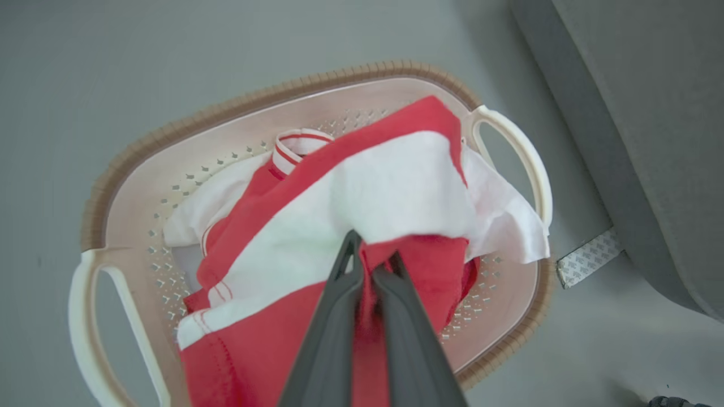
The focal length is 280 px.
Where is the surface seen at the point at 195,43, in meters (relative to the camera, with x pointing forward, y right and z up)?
(0.347, -0.214, 0.222)

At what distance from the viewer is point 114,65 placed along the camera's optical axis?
0.325 meters

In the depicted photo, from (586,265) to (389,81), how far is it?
15.62 inches

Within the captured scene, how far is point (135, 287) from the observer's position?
178mm

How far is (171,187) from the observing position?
0.211 m

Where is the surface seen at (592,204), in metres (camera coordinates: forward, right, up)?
(0.415, 0.354, 0.017)

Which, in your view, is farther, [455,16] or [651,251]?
[455,16]

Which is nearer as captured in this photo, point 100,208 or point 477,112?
point 100,208

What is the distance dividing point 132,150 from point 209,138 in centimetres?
4.7

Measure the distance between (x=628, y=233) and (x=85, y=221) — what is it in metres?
0.554

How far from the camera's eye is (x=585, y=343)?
0.379 meters

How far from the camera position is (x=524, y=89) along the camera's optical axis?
16.71 inches

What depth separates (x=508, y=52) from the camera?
43.0 centimetres

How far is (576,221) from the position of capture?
0.406m

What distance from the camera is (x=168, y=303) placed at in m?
0.201

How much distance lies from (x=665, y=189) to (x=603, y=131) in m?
0.092

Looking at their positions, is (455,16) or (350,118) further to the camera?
(455,16)
